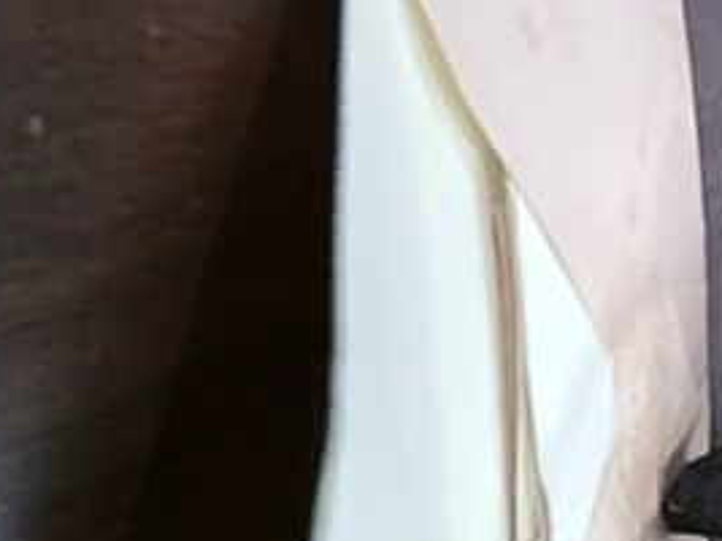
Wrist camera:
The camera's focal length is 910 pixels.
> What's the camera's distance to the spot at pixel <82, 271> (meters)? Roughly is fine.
0.08m or so.
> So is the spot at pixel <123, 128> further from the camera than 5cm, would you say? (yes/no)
yes
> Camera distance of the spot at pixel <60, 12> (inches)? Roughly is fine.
About 3in.
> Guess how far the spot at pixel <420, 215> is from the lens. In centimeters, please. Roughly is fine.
The depth is 12cm.
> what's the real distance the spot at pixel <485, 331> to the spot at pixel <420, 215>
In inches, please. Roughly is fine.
roughly 1in
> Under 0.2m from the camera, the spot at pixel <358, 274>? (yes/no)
yes
